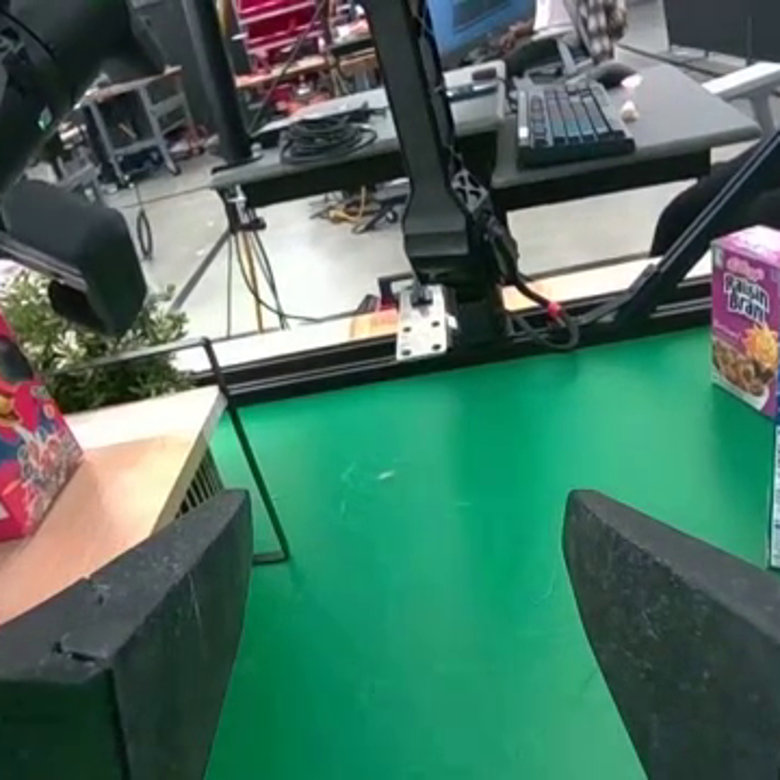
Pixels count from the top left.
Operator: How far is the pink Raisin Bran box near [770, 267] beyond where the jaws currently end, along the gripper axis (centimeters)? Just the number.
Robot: 36.1
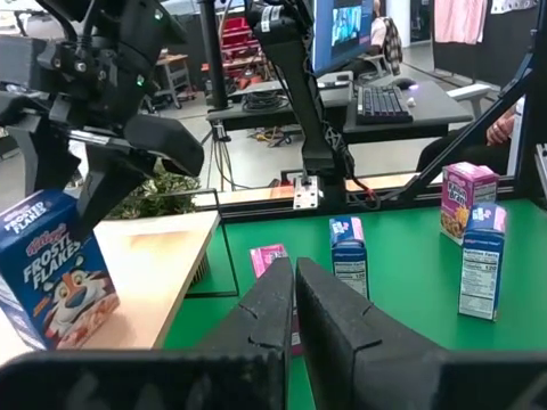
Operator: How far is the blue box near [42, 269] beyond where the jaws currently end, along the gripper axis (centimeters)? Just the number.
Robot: 13.4
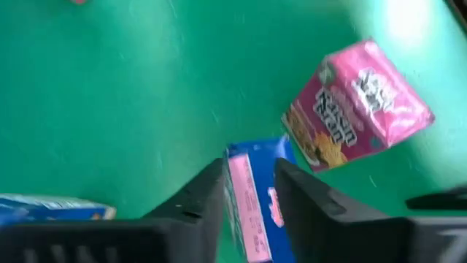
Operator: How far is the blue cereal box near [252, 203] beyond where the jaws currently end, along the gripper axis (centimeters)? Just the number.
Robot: 0.6
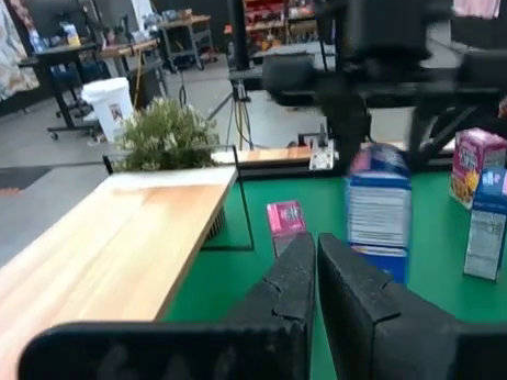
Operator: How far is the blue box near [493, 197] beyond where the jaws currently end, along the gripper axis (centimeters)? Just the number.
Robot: 28.1
